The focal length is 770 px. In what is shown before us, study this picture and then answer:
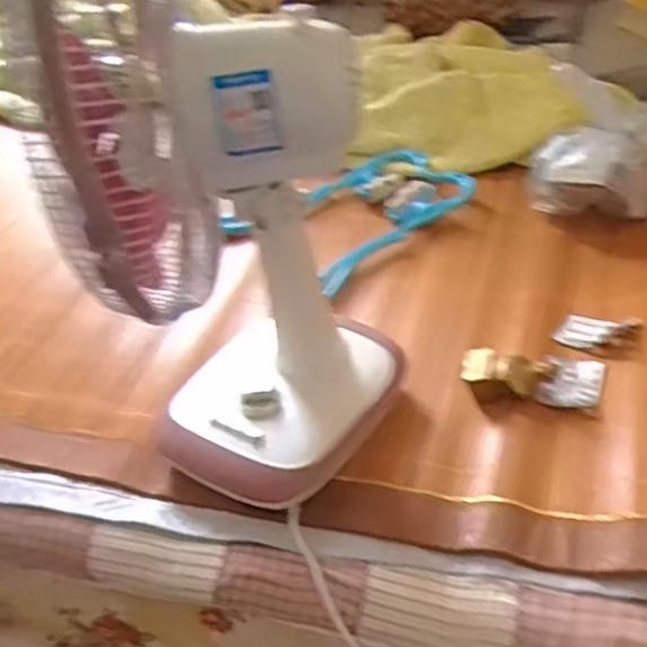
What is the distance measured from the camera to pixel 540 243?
1.07 metres

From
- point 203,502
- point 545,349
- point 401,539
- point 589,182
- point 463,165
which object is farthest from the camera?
point 463,165

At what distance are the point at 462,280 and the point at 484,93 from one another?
43.7 cm

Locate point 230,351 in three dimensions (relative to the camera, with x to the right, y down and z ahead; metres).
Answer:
(-0.105, 0.033, 0.888)

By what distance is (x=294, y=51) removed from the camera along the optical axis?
1.931 feet

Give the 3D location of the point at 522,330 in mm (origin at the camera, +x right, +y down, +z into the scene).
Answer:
(243, 10, 932)

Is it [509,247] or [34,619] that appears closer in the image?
[34,619]

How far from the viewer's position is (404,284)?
3.376ft

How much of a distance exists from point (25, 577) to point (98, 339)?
30.2 cm

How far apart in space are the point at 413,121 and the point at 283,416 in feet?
2.30

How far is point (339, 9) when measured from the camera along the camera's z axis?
186.0 centimetres

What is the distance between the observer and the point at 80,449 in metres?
0.86

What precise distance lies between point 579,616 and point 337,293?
0.51 meters

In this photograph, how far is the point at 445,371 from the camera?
34.80 inches

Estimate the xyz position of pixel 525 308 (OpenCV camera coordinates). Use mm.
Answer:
(255, -18, 968)

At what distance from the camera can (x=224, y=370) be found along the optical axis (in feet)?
2.83

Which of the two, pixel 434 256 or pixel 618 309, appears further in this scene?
pixel 434 256

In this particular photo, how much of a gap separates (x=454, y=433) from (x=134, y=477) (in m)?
0.34

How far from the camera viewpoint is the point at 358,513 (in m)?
0.73

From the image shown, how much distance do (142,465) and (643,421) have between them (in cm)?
51.4

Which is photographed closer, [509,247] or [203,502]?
[203,502]

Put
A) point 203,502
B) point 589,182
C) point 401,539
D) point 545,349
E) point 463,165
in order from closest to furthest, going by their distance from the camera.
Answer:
point 401,539 < point 203,502 < point 545,349 < point 589,182 < point 463,165

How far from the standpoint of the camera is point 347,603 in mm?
691
